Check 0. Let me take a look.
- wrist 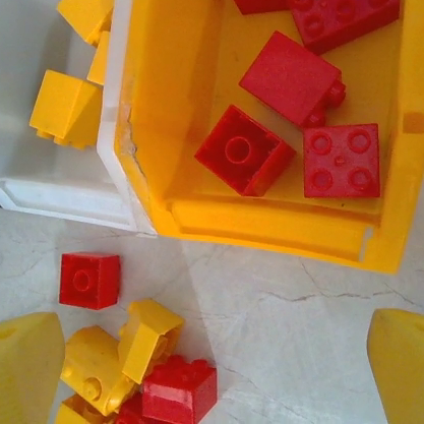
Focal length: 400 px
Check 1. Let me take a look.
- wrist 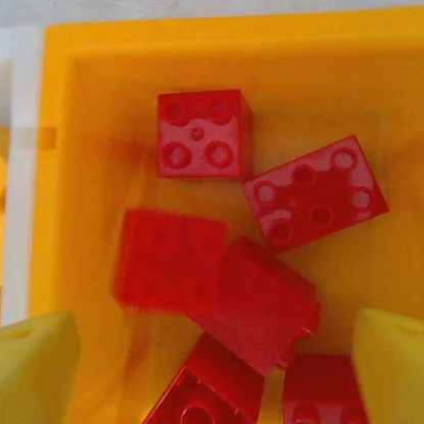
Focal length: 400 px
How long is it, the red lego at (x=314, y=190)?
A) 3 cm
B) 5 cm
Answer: B
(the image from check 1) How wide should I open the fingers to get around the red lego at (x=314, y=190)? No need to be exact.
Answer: 3 cm
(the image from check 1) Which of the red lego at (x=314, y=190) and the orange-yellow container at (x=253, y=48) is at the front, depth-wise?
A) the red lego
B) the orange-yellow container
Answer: B
